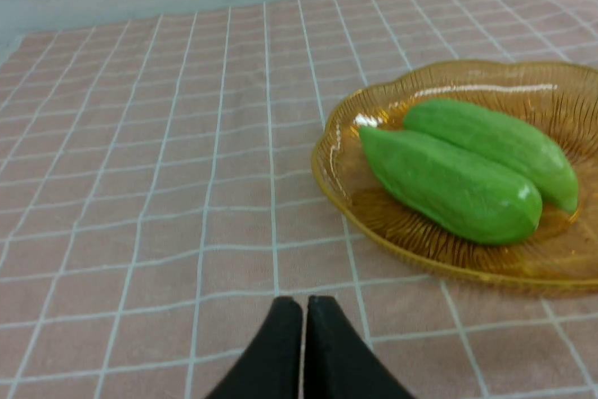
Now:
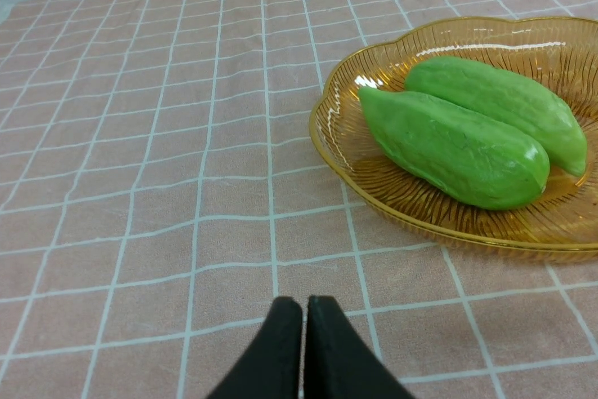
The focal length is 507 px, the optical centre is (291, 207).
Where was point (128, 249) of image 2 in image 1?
[134, 276]
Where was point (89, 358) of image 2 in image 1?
[96, 382]
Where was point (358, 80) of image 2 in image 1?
[359, 118]
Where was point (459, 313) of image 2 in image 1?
[456, 343]
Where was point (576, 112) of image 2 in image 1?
[569, 151]
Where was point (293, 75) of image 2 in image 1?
[295, 110]
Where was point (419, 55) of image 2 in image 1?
[417, 95]
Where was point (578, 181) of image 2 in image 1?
[570, 217]
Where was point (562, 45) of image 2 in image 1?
[554, 87]
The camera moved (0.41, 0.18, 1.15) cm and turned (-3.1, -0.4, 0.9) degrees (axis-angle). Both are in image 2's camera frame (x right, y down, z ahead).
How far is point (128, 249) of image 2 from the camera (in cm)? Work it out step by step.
In image 1: (134, 276)
Lens distortion: small
Corrected for the turn = (134, 276) rotated by (3.1, 0.4, -0.9) degrees = (140, 251)
Disparity in x = 140 - 128 = 12 px
Pixels from centre = 140 - 291 = -151 px
Depth = (focal length · move right - pixels from centre · move ahead) / disparity = (507 · 0.41 - (-151) · 1.15) / 12 = (207.87 - (-173.65)) / 12 = 381.52 / 12 = 31.8 cm
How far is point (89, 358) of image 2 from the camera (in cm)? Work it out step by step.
In image 1: (96, 382)
Lens distortion: small
Corrected for the turn = (96, 382) rotated by (3.1, 0.4, -0.9) degrees = (106, 354)
Disparity in x = 106 - 89 = 17 px
Pixels from centre = 106 - 291 = -185 px
Depth = (focal length · move right - pixels from centre · move ahead) / disparity = (507 · 0.41 - (-185) · 1.15) / 17 = (207.87 - (-212.75)) / 17 = 420.62 / 17 = 24.7 cm
